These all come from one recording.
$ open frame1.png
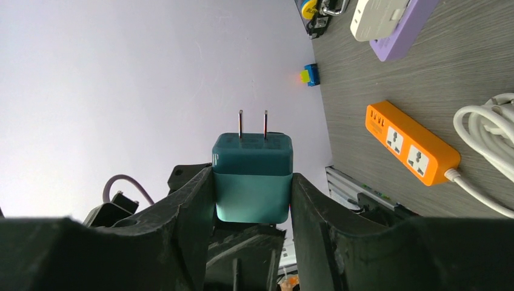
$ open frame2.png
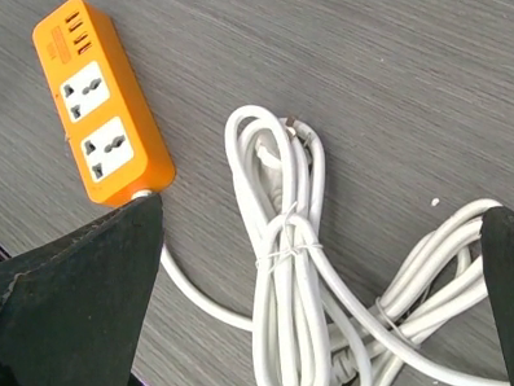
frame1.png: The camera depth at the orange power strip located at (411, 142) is 350 millimeters.
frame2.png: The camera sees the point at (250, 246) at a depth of 356 millimeters.
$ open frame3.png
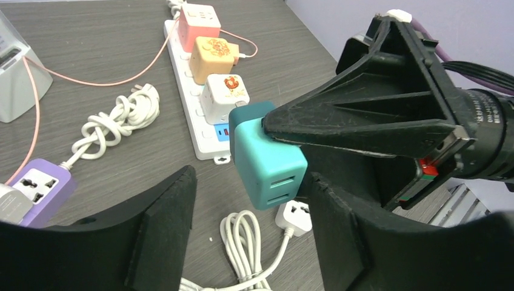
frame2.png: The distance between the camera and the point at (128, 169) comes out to 368 millimeters.
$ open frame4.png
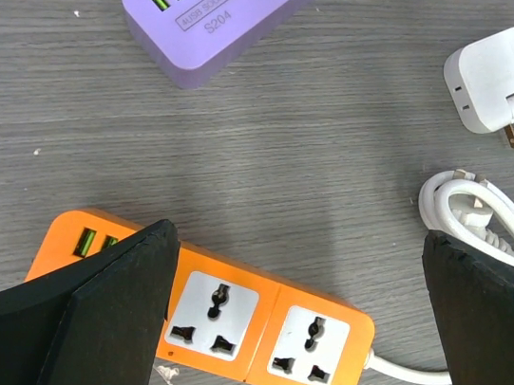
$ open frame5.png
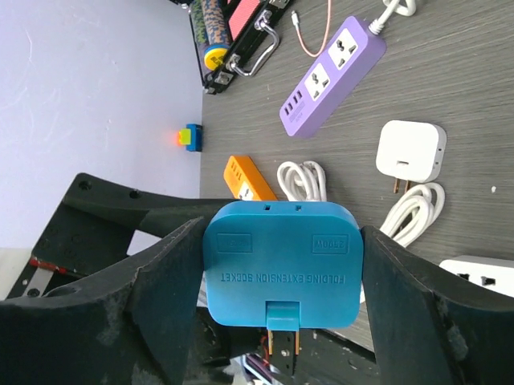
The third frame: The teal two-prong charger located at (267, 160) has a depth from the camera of 118 millimeters.
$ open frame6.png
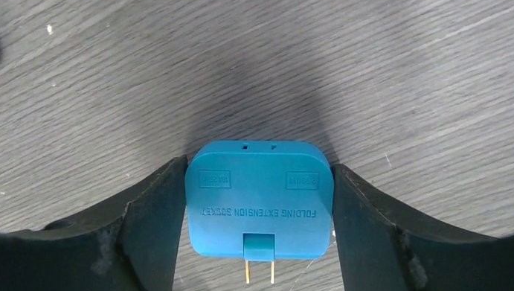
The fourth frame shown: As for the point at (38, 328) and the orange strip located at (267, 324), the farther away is the orange strip located at (267, 324).
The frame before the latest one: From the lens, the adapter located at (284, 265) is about 137 millimeters away.
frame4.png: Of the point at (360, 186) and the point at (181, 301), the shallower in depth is the point at (181, 301).
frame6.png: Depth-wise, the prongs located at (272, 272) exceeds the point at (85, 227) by 98 millimeters.
